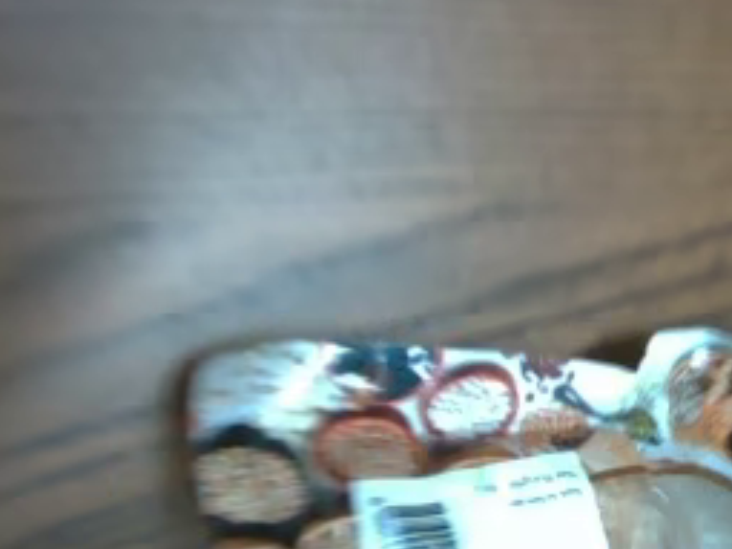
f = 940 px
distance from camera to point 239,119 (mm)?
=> 203 mm
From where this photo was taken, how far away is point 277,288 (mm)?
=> 204 mm
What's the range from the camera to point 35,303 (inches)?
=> 7.6 in
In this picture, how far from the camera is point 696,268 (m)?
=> 0.231 m
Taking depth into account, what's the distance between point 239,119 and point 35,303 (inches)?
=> 2.1 in
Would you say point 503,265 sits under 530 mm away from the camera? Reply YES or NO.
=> YES
